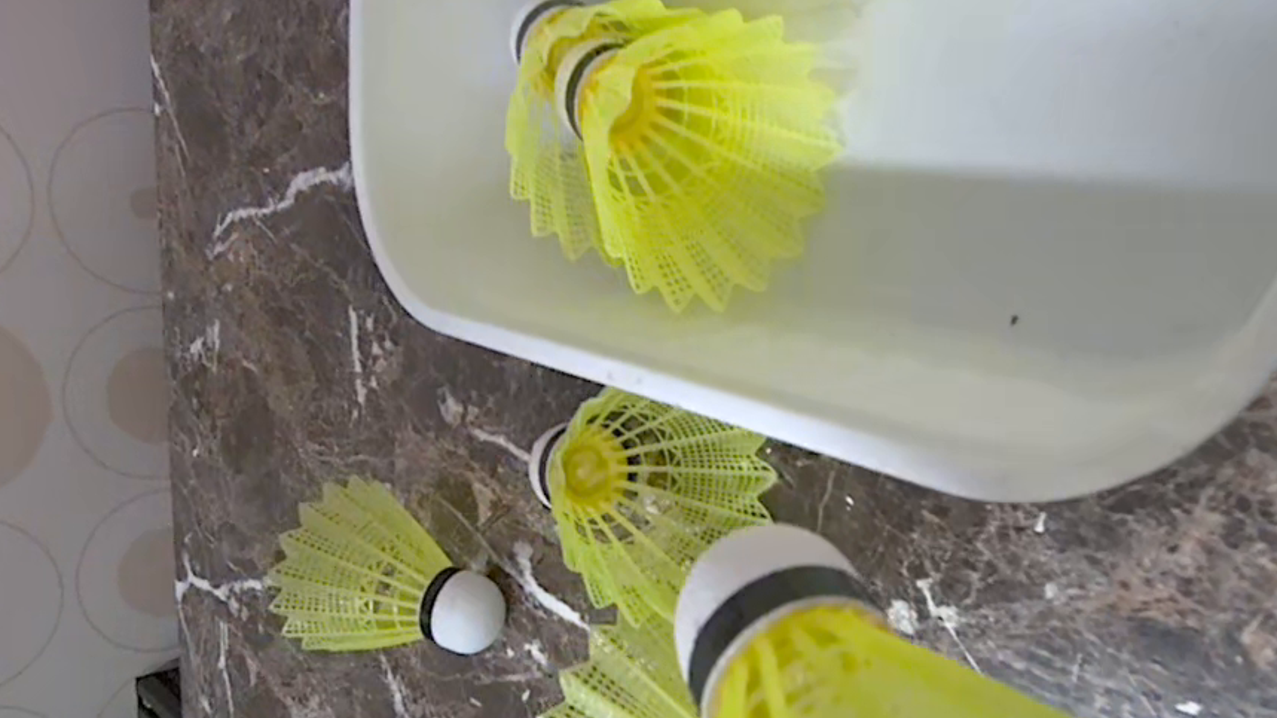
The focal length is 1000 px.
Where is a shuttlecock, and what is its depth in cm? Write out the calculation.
Pixel: (369, 587)
Endpoints: (385, 647), (388, 488)
Span in the image = sqrt((388 - 385)^2 + (647 - 488)^2) = 159 px
True span: about 5.6 cm
Distance = focal length * true span / span in the image = 1000 * 5.6 / 159 = 35.2 cm
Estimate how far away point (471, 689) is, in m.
0.388
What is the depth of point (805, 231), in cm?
25.2
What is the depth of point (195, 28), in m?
0.499
